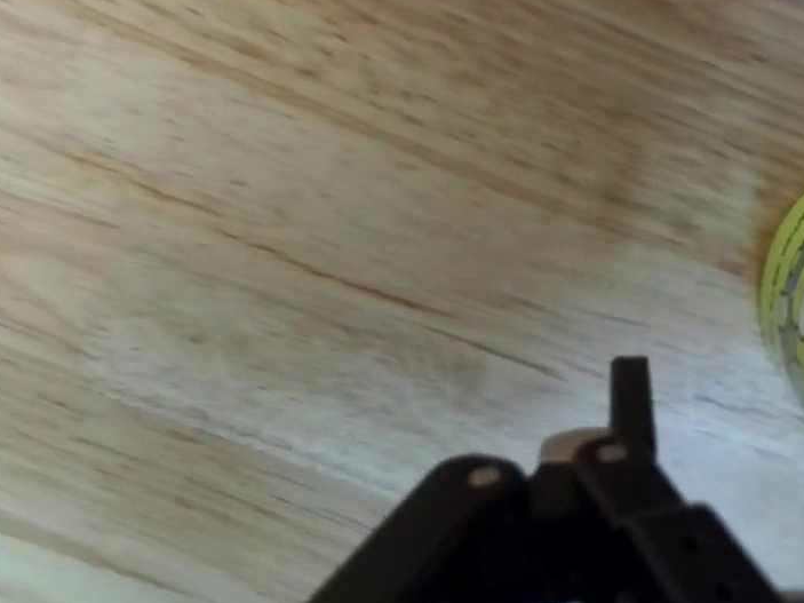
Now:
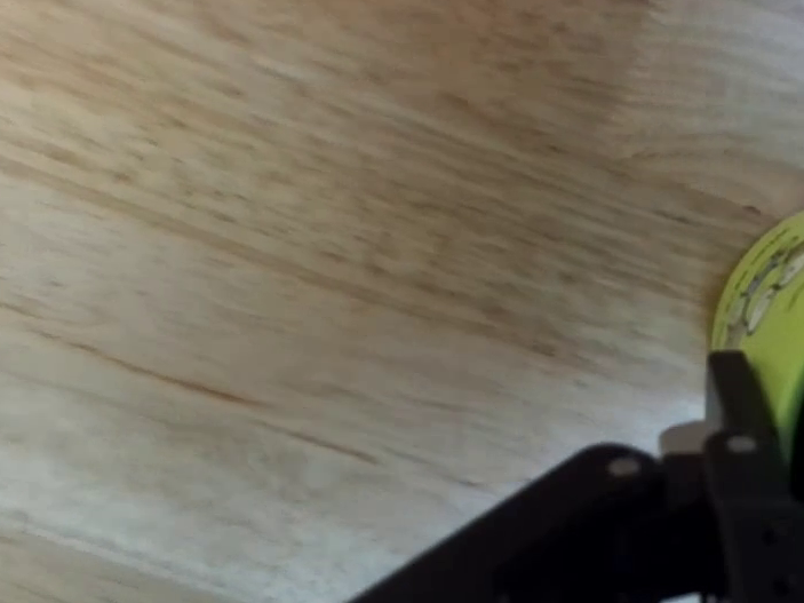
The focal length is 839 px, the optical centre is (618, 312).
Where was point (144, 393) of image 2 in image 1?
[325, 297]
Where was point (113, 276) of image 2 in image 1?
[297, 176]
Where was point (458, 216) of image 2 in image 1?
[651, 126]
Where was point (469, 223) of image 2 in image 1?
[662, 134]
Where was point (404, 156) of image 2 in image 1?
[599, 60]
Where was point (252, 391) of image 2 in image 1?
[432, 300]
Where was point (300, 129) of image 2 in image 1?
[493, 28]
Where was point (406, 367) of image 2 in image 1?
[589, 281]
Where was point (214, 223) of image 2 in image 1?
[401, 125]
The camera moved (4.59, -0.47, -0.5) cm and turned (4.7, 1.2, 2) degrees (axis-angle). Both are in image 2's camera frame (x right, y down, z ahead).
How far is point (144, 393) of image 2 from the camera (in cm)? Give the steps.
Same point in image 1: (325, 297)
Lens distortion: small
Corrected for the turn = (325, 297) rotated by (-4.7, -1.2, -2) degrees = (305, 377)
Disparity in x = 305 - 144 = 161 px
Pixels from centre = 305 - 618 = -313 px
Depth = (focal length * move right - pixels from centre * move ahead) / disparity = (839 * 4.59 - (-313) * (-0.5)) / 161 = (3851.01 - 156.5) / 161 = 3694.51 / 161 = 22.9 cm
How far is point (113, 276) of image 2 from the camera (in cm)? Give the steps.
Same point in image 1: (297, 176)
Lens distortion: small
Corrected for the turn = (297, 176) rotated by (-4.7, -1.2, -2) degrees = (276, 257)
Disparity in x = 276 - 113 = 163 px
Pixels from centre = 276 - 618 = -342 px
Depth = (focal length * move right - pixels from centre * move ahead) / disparity = (839 * 4.59 - (-342) * (-0.5)) / 163 = (3851.01 - 171) / 163 = 3680.01 / 163 = 22.6 cm
